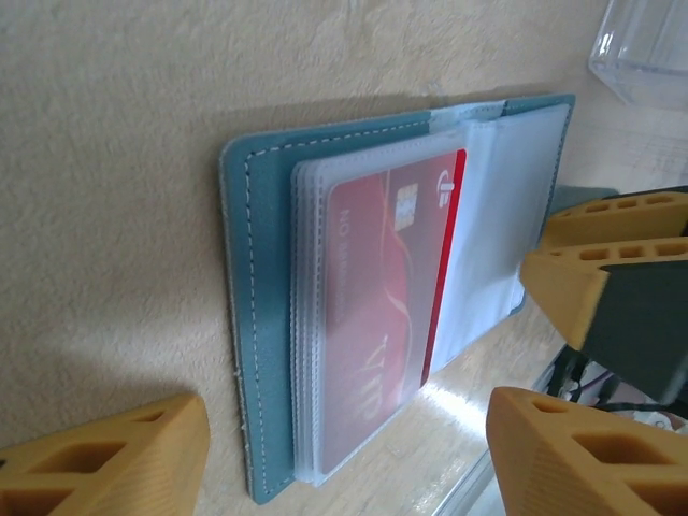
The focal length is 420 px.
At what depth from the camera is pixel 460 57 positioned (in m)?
0.116

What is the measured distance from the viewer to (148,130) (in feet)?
0.215

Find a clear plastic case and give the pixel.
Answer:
[645, 54]

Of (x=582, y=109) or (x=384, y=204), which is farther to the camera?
(x=582, y=109)

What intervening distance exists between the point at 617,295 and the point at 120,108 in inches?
6.29

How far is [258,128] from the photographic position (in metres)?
0.079

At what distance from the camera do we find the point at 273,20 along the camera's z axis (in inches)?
2.90

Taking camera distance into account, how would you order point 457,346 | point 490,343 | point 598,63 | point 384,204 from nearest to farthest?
point 384,204
point 457,346
point 598,63
point 490,343

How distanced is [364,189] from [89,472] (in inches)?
2.87

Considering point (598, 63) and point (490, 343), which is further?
point (490, 343)

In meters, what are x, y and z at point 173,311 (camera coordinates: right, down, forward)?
(-0.032, 0.011, 0.080)

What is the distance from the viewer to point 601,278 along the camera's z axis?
0.147 meters

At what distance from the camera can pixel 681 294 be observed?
0.445 feet

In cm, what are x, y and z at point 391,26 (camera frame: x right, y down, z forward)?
(1.2, -5.2, 9.4)

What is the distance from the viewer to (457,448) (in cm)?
25.5

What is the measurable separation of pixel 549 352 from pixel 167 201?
1.179 ft

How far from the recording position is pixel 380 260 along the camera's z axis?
102mm

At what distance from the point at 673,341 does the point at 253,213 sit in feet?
0.495
